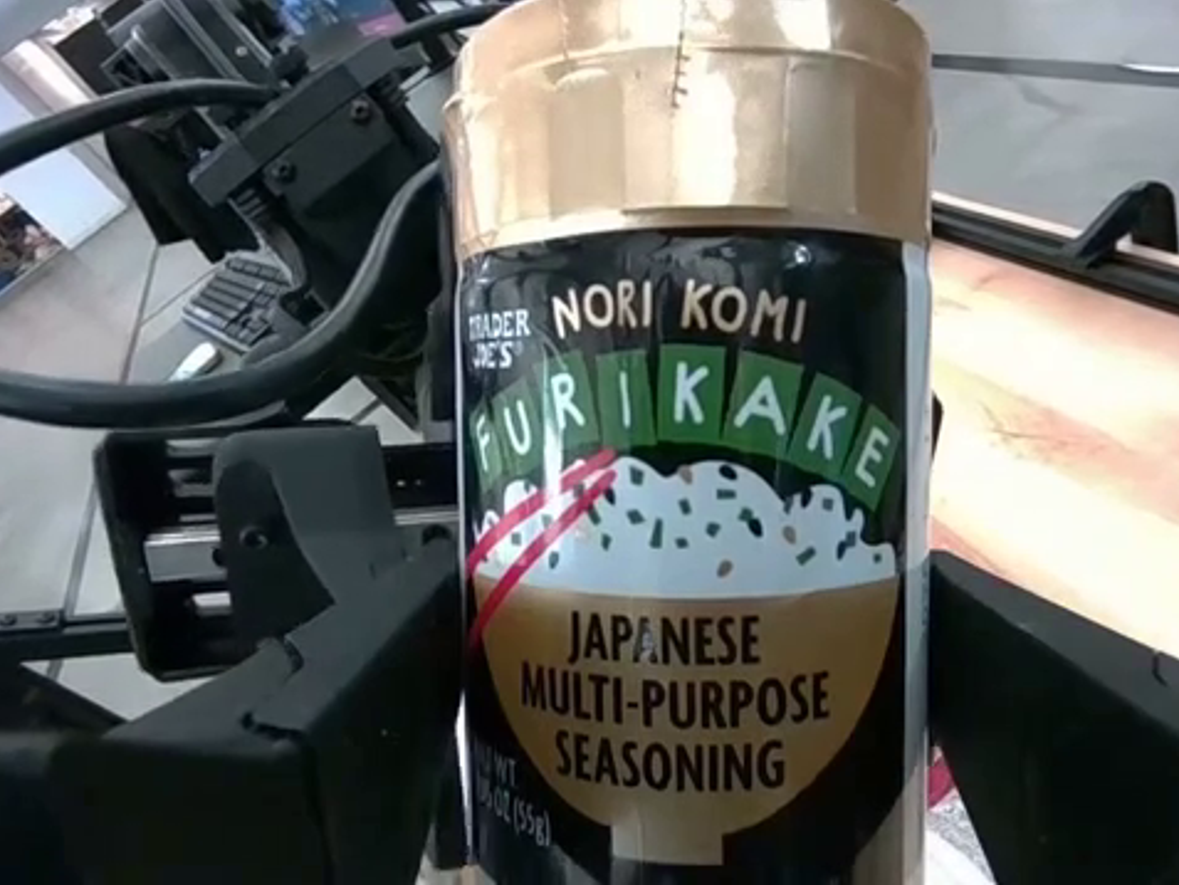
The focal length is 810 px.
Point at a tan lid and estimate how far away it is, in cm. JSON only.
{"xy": [658, 110], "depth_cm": 7.7}
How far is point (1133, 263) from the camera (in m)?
0.514
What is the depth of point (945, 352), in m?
0.565
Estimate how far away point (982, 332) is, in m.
0.560
